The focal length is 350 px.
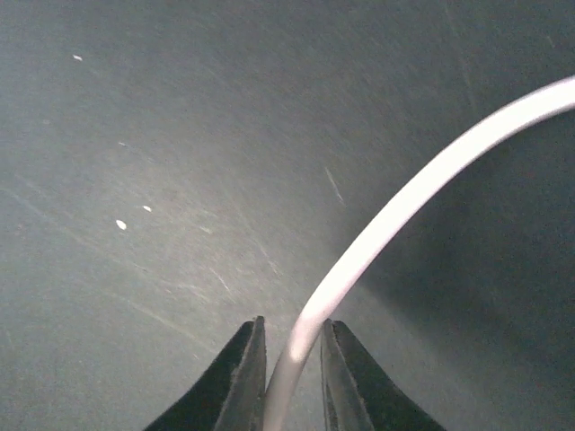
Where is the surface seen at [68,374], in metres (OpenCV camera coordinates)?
(-0.113, 0.083, 0.182)

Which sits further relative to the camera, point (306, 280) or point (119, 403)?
point (119, 403)

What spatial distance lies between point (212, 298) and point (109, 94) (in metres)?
0.101

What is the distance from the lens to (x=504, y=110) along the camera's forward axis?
0.327 ft

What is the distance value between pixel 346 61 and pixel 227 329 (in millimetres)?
112

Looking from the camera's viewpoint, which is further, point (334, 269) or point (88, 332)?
point (88, 332)

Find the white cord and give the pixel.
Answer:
(386, 225)

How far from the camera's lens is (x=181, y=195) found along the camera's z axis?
0.147 m

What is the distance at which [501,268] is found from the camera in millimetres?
108

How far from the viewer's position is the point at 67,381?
183 millimetres

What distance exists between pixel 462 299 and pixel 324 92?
8.3 cm

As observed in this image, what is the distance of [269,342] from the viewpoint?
0.139m

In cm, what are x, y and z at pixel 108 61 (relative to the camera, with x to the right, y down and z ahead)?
(-7.8, -6.9, 15.4)

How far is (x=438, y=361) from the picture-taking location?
4.61 inches

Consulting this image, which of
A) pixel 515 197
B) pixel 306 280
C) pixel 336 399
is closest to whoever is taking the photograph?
pixel 336 399

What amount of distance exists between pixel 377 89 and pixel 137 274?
0.417 feet

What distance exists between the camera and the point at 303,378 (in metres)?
0.135

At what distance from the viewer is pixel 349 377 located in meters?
0.062
